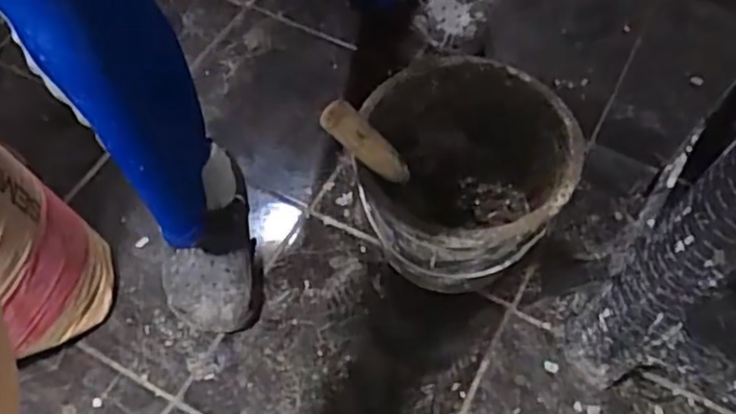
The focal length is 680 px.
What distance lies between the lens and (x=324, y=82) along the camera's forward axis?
109.3 cm

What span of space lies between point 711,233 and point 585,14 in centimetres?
148.1

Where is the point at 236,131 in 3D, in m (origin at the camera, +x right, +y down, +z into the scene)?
(-0.199, -0.114, 1.031)

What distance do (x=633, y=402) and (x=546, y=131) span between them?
0.339 m

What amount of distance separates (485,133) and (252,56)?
44.5 cm

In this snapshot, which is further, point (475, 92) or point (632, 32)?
point (632, 32)

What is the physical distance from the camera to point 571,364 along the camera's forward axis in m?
0.833

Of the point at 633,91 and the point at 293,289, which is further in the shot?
the point at 633,91

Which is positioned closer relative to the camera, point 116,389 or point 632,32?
point 116,389

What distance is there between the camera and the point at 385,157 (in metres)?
0.729

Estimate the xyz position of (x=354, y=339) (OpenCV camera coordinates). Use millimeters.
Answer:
(-17, 166, 856)

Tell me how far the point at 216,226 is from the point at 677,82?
2.502 feet

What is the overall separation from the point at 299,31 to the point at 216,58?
14.4 centimetres

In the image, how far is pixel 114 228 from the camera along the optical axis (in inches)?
37.32

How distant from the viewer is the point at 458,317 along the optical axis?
0.874 metres

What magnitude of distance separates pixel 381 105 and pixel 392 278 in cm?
23.8

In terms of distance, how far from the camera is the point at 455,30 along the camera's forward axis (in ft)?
3.526

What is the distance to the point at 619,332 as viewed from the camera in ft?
2.422

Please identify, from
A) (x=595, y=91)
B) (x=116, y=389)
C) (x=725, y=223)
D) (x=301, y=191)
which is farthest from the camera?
(x=595, y=91)

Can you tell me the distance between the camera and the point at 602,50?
1179mm

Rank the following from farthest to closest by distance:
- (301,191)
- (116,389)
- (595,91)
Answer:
(595,91), (301,191), (116,389)

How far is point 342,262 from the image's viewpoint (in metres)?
0.913

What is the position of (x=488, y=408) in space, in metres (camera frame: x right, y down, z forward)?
(0.144, 0.240, 0.814)
